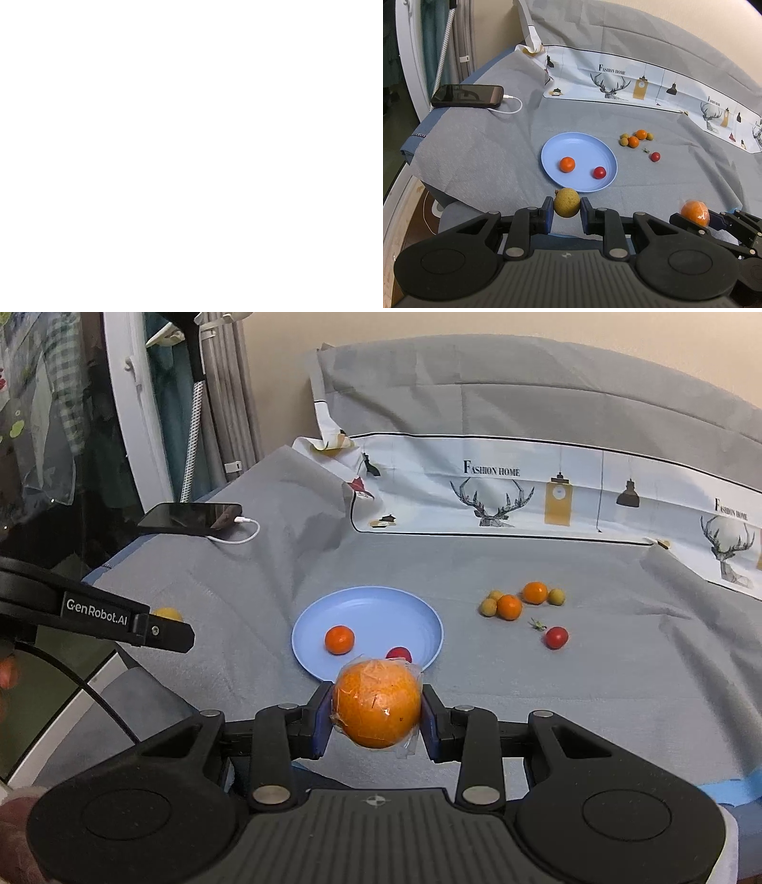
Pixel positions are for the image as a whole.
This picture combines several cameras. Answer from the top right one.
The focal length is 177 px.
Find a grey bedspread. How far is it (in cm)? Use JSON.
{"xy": [478, 151], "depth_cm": 27.6}
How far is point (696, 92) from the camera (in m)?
0.676
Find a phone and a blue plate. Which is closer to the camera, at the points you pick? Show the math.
Phone: at (468, 96), depth: about 31.2 cm
Blue plate: at (548, 151), depth: about 45.6 cm
Compare the depths: 31.2 < 45.6
Closer to the camera: phone
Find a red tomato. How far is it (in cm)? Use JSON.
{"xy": [600, 172], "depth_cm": 42.6}
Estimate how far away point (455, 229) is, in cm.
6.9
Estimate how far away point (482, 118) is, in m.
0.312
